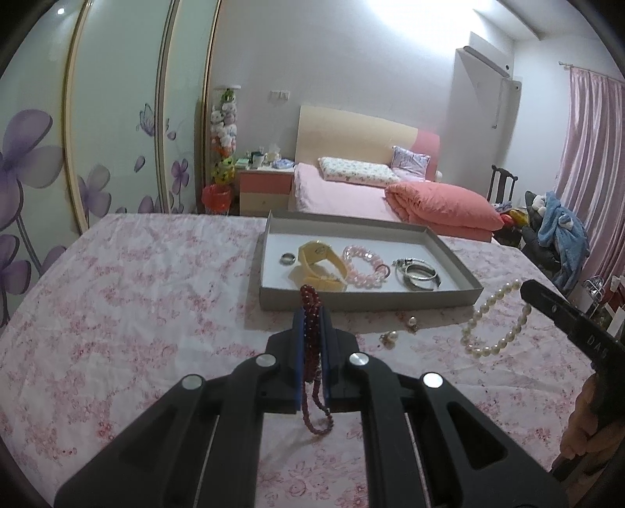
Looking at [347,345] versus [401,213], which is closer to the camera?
[347,345]

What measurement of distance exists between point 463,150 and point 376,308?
2837 millimetres

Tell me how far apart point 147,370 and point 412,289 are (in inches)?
13.83

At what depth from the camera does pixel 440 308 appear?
30.3cm

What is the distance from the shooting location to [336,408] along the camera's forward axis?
64mm

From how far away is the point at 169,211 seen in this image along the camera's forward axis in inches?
55.60

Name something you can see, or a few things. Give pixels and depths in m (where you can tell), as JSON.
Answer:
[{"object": "pink bed", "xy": [352, 192], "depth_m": 1.644}, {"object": "dark red bead bracelet", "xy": [313, 352]}, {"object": "grey tray", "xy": [367, 299], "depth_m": 0.270}, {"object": "floral wardrobe", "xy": [98, 156]}, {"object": "cloth-covered table", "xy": [137, 293], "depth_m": 0.247}, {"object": "pink bead bracelet", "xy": [363, 266]}]

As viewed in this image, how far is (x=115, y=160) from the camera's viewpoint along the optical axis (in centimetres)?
76.7

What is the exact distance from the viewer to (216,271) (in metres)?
0.311

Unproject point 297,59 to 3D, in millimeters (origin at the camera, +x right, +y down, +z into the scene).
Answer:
(-130, -1749, 1617)

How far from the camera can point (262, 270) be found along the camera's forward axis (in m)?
0.278

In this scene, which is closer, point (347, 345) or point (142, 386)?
point (347, 345)

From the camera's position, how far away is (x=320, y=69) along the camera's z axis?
1.692m

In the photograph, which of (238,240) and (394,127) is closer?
(238,240)

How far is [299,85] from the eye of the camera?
176.8 centimetres

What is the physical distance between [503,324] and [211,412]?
407 mm

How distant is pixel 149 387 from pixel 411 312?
31.4 centimetres

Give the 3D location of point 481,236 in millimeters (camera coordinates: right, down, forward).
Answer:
(1085, -117, 1254)
